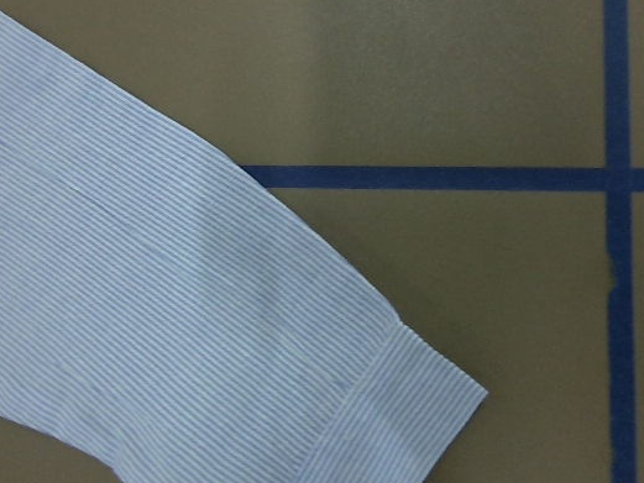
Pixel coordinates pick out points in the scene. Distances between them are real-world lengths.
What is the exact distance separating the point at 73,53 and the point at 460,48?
0.581 ft

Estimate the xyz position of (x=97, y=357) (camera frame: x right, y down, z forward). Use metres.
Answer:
(-0.097, 0.050, 0.249)

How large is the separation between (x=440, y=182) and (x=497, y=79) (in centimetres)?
5.0

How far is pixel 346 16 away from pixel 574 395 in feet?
0.607

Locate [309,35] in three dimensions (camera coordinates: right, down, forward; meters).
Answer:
(-0.005, -0.092, 0.250)

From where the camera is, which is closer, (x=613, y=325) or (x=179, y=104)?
(x=613, y=325)

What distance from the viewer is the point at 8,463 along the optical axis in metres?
0.259

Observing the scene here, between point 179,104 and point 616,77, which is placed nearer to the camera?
point 616,77

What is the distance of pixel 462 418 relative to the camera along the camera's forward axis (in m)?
0.230

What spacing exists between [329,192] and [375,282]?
4.3cm

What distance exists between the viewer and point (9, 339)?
10.07 inches

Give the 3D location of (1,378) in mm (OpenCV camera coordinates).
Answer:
(-141, 61, 256)

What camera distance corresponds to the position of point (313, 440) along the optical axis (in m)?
0.233

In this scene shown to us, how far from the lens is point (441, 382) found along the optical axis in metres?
0.230

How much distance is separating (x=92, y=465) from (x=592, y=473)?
208mm

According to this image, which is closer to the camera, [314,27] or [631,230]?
[631,230]

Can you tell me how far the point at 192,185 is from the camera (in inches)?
9.78

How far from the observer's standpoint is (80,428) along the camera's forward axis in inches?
9.82

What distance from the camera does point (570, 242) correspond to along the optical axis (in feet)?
0.760

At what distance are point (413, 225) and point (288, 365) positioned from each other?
0.255 feet

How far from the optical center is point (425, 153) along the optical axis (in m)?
0.241
